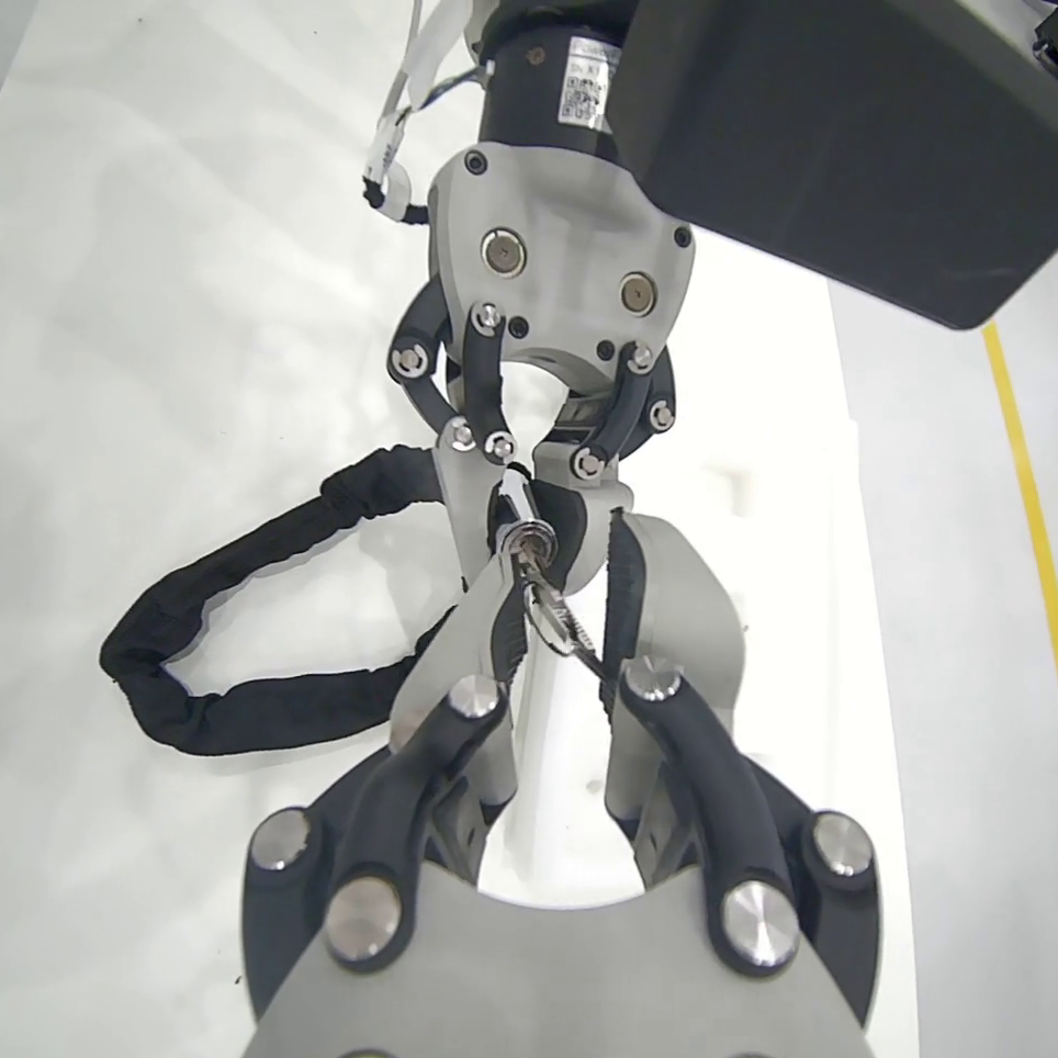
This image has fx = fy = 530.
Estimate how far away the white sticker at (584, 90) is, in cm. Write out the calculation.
Real size: about 2.1 cm
Edges: (578, 125), (595, 40)
Apparent size = sqrt((595 - 578)^2 + (125 - 40)^2) = 87 px
Distance from the camera = focal length * real size / apparent size = 530 * 2.1 / 87 = 12.8 cm
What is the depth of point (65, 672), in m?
0.245
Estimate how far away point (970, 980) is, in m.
1.139
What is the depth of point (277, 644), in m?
0.275
